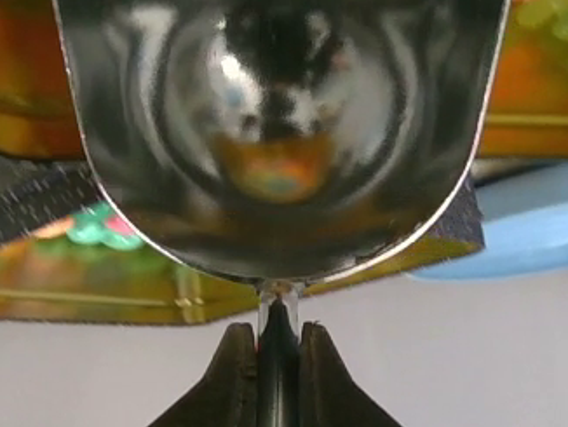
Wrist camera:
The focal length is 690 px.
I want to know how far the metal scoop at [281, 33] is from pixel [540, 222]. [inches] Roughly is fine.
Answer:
15 inches
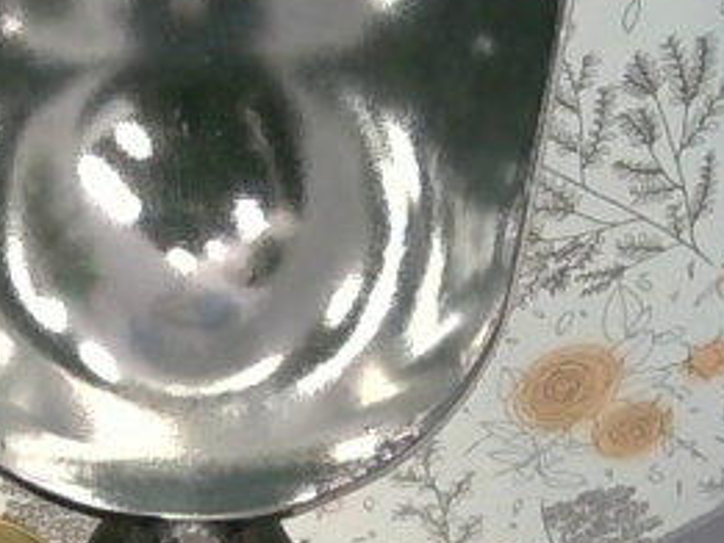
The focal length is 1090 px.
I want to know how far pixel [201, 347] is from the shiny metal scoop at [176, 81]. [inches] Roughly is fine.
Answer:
1 inch
